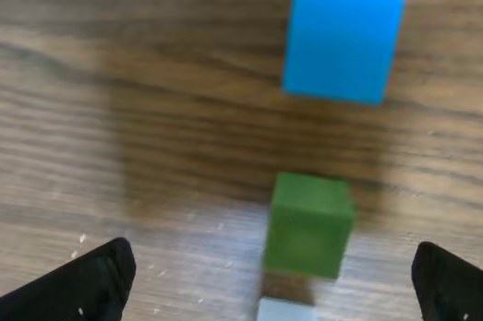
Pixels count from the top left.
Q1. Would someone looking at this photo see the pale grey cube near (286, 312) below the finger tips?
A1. yes

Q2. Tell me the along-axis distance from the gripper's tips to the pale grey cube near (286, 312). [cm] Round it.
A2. ~1 cm

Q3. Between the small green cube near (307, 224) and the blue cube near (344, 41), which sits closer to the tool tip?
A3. the small green cube

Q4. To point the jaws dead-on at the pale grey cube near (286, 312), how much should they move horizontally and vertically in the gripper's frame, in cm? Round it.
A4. right: 1 cm / down: 4 cm

